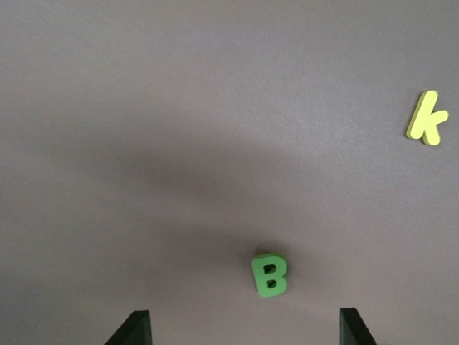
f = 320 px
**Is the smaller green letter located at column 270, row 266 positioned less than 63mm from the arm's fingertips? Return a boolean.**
False

